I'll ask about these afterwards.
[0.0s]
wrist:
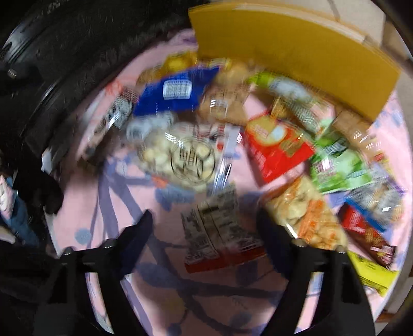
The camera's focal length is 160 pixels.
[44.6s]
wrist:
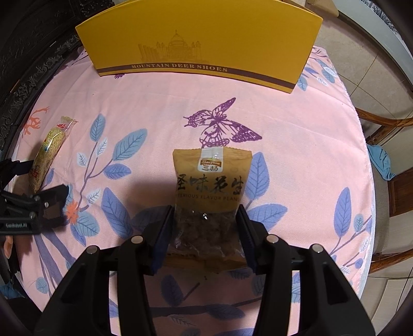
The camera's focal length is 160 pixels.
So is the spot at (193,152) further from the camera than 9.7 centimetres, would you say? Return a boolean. True
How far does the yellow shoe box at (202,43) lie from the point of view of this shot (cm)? It's about 14.1 centimetres away.
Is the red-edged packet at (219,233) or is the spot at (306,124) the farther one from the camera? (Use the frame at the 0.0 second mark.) The spot at (306,124), by depth.
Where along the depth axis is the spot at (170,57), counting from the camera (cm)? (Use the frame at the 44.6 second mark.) Depth: 16.6 centimetres.
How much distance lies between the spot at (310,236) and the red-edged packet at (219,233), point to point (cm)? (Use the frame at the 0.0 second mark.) approx 6.9 centimetres
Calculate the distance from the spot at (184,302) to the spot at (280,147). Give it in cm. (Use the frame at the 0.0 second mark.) Straight line: 16.9 centimetres.
